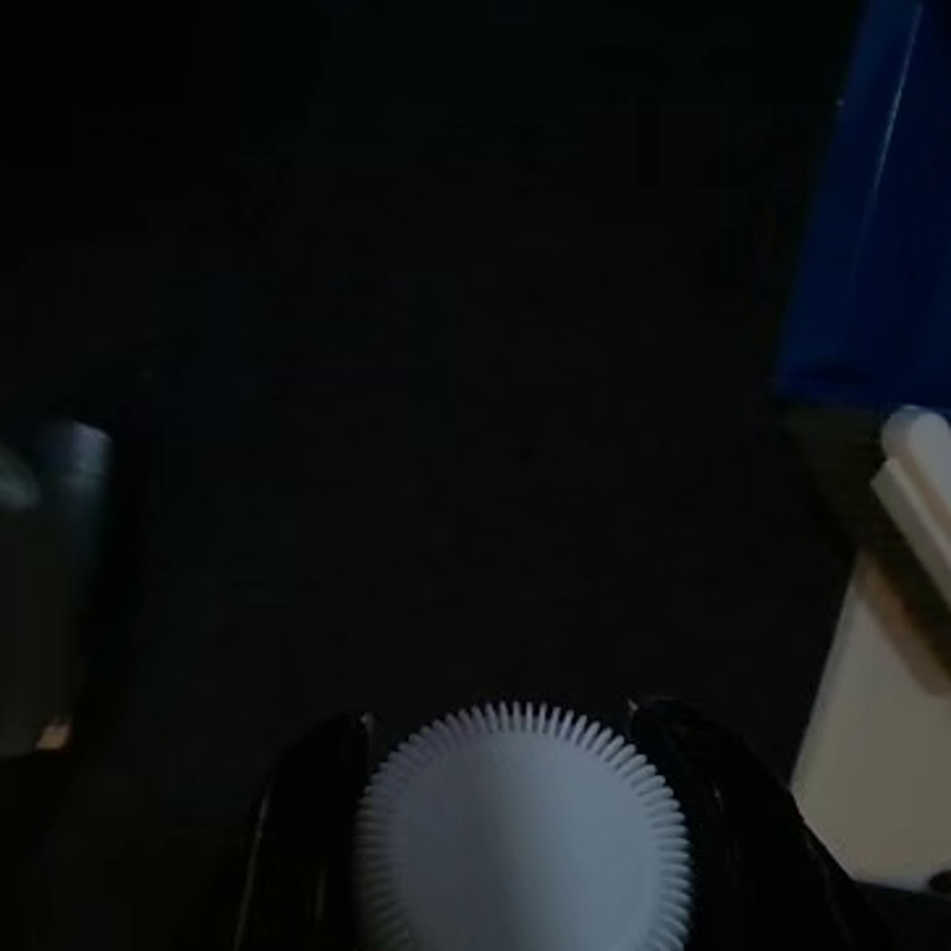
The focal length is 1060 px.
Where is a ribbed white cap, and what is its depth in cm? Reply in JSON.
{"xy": [525, 894], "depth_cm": 7.6}
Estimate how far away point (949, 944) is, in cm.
66.4
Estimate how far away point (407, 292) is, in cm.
59.6
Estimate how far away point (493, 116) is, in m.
0.598
